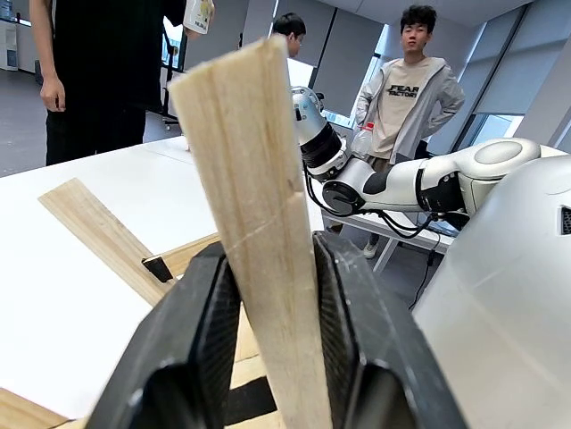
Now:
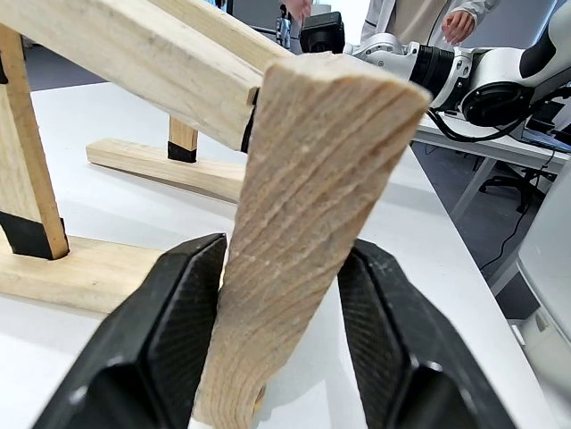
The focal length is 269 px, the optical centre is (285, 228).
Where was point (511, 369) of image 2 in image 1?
out of view
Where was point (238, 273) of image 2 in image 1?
moved
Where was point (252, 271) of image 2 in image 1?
moved
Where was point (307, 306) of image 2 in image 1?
moved
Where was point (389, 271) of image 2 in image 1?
on the gripper
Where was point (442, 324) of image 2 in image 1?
on the gripper
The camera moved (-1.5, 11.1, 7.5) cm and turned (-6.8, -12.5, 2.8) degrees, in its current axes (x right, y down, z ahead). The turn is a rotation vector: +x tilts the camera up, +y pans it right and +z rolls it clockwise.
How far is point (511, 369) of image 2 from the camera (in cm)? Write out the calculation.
In image 1: out of view, so can't triangulate
Depth ≈ 18.7 cm
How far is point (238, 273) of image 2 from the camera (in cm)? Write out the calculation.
In image 1: it moved, so can't triangulate
Depth ≈ 7.9 cm
